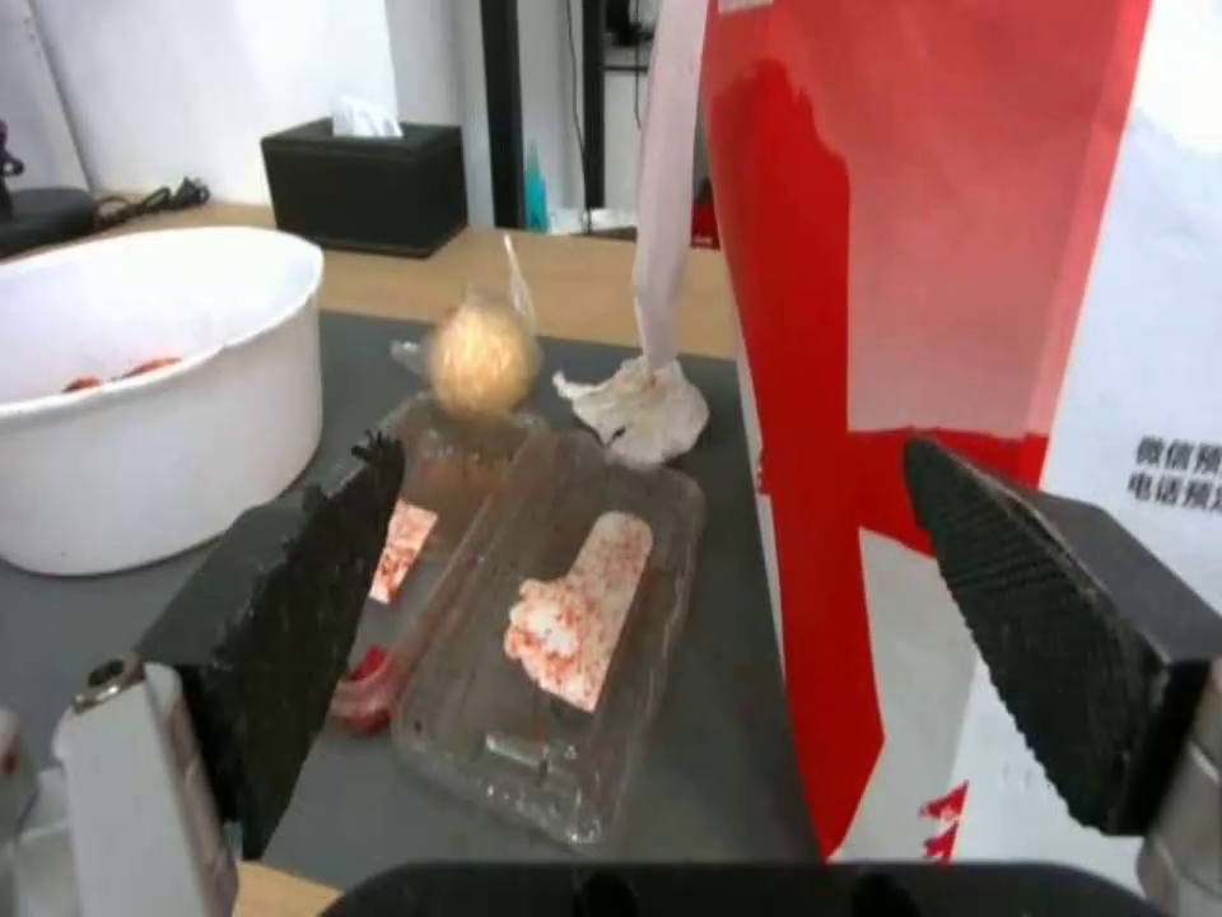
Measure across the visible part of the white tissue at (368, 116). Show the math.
Physical size ≈ 7.7 cm
Edges: (332, 116), (393, 116)
Apparent size = 393 - 332 = 61 px
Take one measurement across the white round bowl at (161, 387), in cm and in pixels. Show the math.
Physical size ≈ 22.6 cm
Edges: (161, 232), (161, 557)
Apparent size = 557 - 232 = 325 px
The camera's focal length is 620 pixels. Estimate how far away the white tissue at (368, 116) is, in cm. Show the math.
Distance = focal length * physical size / apparent size = 620 * 7.7 / 61 = 78.3 cm
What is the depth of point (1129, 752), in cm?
7.4
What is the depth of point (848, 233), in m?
0.161
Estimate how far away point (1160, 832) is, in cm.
7.3
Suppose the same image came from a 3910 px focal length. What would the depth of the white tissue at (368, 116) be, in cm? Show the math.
Distance = focal length * physical size / apparent size = 3910 * 7.7 / 61 = 493.6 cm
